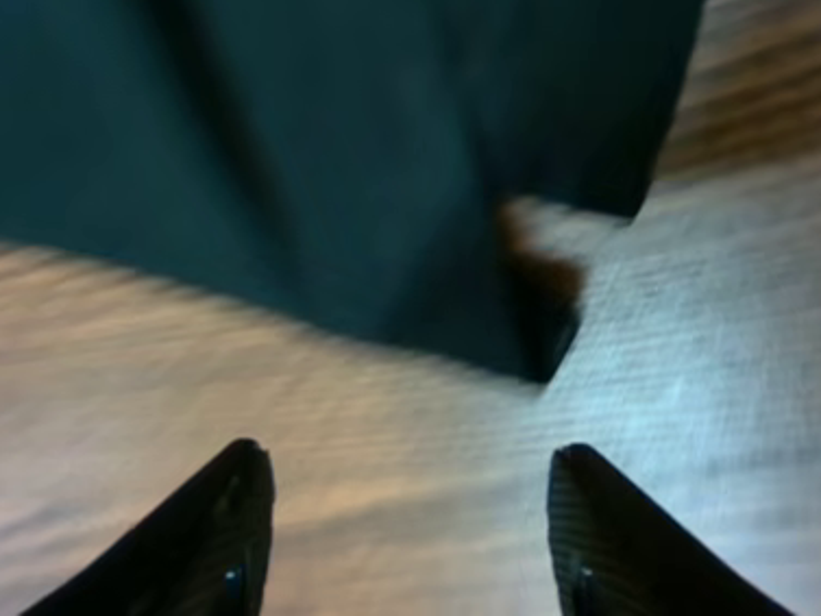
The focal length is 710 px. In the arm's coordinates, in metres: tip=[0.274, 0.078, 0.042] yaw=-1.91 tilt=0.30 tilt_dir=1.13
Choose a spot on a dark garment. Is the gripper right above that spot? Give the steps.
Dark garment: at (207, 57)
Going straight down, the gripper lands at: (486, 295)
Offset right in the image ≈ -0.057 m
Offset up in the image ≈ 0.045 m
Image right, in the arm's axes = (cos(yaw), sin(yaw)) = (cos(-1.91), sin(-1.91)) = (-0.333, -0.943)
Image up, in the arm's axes = (-sin(yaw), cos(yaw)) = (0.943, -0.333)
Move = offset right · image right + offset up · image up = -0.057 · (-0.333, -0.943) + 0.045 · (0.943, -0.333) = (0.061, 0.039) m
New position = tip + move = (0.274, 0.078) + (0.061, 0.039) = (0.335, 0.117) m
Distance to move = √(0.061² + 0.039²) = 0.072 m
Lined up (within 0.02 m)? 0.072 ≥ 0.02, so no
